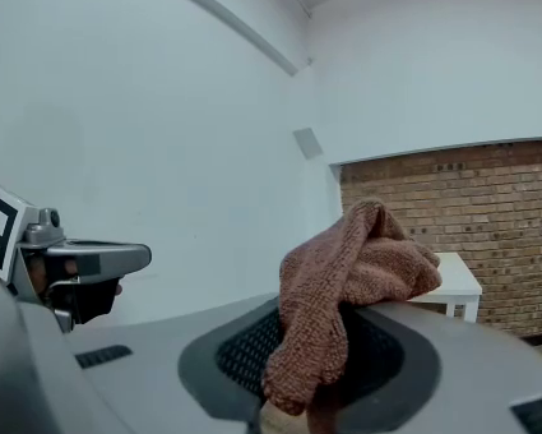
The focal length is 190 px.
1. Depth to pixel 296,63, please. Measure in cm. Leave out the unit.
131.4
2. Depth to pixel 295,170, please. Measure in cm. Leave out the unit.
136.1
3. Depth to pixel 157,179, please. Measure in cm. Leave out the unit.
69.7
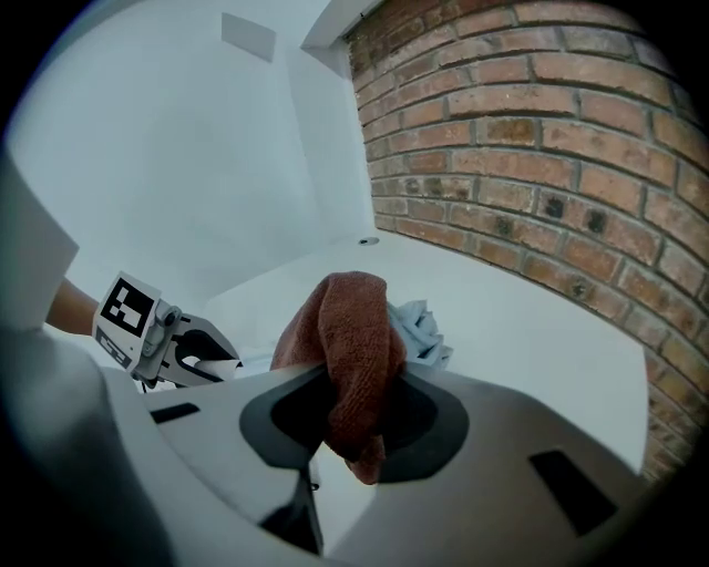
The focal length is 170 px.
4. Depth to pixel 407,188, please. Measure in cm. Leave out the unit.
43.6
5. Depth to pixel 479,250, please. Measure in cm. Leave out the unit.
33.4
6. Depth to pixel 302,240, please. Measure in cm. Leave out the unit.
54.2
